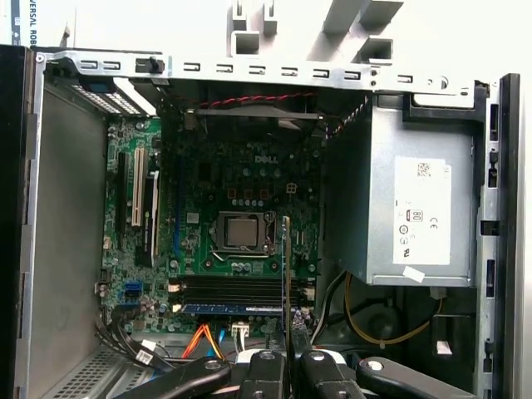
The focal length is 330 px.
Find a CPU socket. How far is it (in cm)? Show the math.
Pixel: (238, 233)
Edges: (210, 233), (274, 234)
Apparent size = sqrt((274 - 210)**2 + (234 - 233)**2) = 64 px
Actual size ~ 7.2 cm
Depth = focal length * actual size / apparent size = 330 * 7.2 / 64 = 37.1 cm
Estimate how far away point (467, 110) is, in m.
0.233
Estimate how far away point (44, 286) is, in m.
0.275
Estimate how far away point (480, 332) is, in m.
0.231
